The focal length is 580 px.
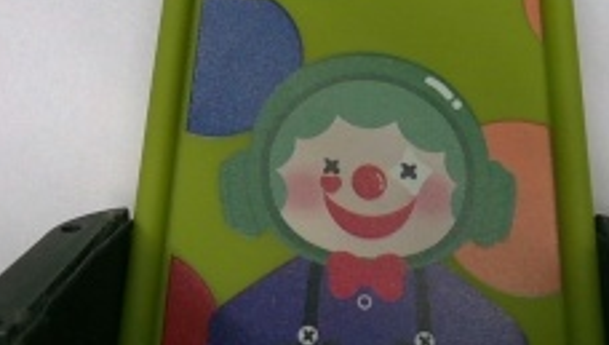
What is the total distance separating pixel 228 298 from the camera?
81 mm

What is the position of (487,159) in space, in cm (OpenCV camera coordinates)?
(2.7, -0.2, 8.8)

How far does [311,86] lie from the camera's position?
3.60 inches

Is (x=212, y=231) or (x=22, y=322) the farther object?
(x=212, y=231)

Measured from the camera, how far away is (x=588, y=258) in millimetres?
82

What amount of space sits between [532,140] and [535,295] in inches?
0.93

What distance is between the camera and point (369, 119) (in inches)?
3.53

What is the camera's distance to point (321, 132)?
89mm

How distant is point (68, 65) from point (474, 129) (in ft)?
0.245

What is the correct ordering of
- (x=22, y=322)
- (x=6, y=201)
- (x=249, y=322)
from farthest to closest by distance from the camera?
(x=6, y=201) > (x=249, y=322) > (x=22, y=322)

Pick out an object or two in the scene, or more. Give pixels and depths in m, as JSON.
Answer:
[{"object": "green phone case", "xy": [361, 78], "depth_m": 0.092}]

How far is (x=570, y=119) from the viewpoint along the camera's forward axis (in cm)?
8.8

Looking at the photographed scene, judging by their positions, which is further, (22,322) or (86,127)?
(86,127)

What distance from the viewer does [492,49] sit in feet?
0.309

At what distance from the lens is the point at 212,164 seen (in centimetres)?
8.7

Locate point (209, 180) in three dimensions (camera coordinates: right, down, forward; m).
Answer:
(-0.014, 0.001, 0.086)

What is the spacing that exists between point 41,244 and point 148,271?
0.048 feet

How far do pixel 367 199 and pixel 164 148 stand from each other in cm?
3.1
